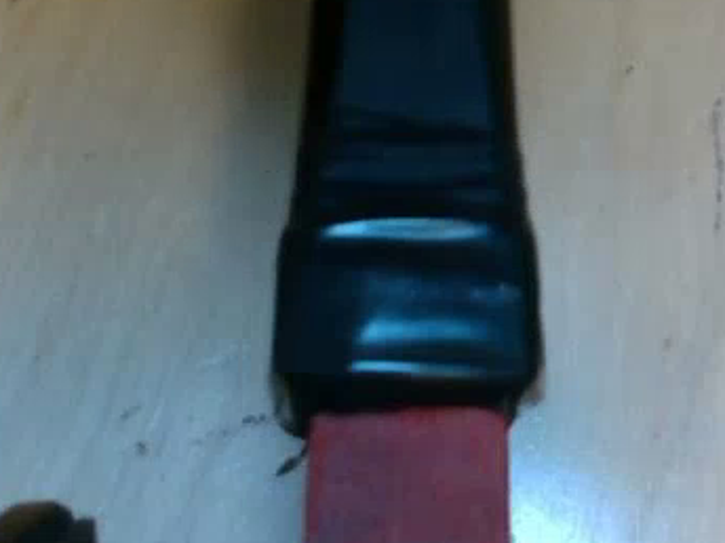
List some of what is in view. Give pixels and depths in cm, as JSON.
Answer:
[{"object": "pale wooden table", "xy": [57, 83], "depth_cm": 27.9}]

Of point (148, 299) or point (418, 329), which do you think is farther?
point (148, 299)

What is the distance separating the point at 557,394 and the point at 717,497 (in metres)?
0.037

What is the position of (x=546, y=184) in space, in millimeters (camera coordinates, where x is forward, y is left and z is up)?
(267, -39, 19)

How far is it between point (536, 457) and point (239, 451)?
5.8cm

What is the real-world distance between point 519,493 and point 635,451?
25 millimetres

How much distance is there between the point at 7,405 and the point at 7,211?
4.0 cm

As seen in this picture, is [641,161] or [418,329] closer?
[418,329]

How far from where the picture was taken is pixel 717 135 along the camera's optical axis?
0.269 metres

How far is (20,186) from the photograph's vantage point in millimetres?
271

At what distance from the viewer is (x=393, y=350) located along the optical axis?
5.26 inches

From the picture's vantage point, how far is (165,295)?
262mm

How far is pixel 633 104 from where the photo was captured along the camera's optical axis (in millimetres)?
273

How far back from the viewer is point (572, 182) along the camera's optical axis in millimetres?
267

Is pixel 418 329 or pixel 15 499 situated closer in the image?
pixel 418 329

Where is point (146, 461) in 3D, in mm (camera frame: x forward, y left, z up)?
(251, 41, -37)

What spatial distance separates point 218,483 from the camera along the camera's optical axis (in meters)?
0.249

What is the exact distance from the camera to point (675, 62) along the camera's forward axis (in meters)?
0.276
